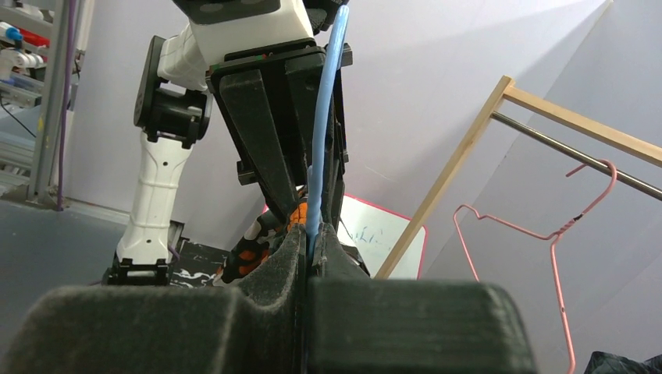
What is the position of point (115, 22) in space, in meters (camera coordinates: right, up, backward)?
(-0.418, 0.325, -0.649)

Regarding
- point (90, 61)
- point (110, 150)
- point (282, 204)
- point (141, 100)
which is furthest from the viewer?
point (110, 150)

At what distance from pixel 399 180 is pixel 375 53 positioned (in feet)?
1.097

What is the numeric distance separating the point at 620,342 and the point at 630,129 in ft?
1.393

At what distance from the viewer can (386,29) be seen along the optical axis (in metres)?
0.748

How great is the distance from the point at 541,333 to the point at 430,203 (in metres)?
0.495

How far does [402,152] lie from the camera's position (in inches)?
34.92

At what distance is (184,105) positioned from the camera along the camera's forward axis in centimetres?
47.5

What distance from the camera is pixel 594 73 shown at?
2.604 feet

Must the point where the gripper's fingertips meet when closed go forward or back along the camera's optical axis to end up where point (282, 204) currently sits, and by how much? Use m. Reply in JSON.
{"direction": "forward", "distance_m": 0.037}

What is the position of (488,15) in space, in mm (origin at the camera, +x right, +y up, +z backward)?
(361, 404, -772)

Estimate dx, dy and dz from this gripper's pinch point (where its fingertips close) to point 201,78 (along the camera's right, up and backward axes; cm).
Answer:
(-15.4, 15.8, -27.2)

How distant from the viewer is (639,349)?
580mm

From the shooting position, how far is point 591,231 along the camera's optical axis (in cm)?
70.1

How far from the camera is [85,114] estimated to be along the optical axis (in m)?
0.710

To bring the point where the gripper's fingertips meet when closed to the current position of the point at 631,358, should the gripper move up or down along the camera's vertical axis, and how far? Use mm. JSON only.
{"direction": "down", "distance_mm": 275}

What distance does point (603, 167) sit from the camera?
0.362 metres

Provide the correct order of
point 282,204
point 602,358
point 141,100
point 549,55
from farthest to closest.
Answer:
point 549,55 → point 602,358 → point 141,100 → point 282,204

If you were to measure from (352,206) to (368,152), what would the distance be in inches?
5.67

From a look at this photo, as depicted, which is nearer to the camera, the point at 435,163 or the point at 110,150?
the point at 110,150

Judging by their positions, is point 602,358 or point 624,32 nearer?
point 602,358

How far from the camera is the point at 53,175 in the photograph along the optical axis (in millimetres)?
712

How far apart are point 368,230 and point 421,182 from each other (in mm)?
217

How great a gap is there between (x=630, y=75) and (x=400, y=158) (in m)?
0.523

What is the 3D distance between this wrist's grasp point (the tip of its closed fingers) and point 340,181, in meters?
0.086

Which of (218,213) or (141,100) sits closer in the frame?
(141,100)

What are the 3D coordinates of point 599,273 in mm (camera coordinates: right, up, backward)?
(533, -166, -666)
